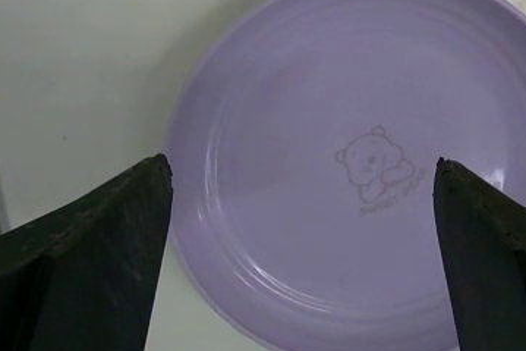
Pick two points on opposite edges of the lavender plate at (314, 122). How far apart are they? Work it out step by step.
Actual size ≈ 19.5 cm
Opposite edges: (221, 315), (517, 11)
Size in pixels = sqrt((517 - 221)^2 + (315 - 11)^2) = 424 px
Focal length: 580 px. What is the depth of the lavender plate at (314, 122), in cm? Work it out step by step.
Distance = focal length * actual size / size in pixels = 580 * 19.5 / 424 = 26.7 cm
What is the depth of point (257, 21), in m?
0.242
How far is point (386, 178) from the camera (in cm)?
28.5
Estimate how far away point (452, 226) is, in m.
0.129
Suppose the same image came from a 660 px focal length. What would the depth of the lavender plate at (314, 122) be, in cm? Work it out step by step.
Distance = focal length * actual size / size in pixels = 660 * 19.5 / 424 = 30.4 cm
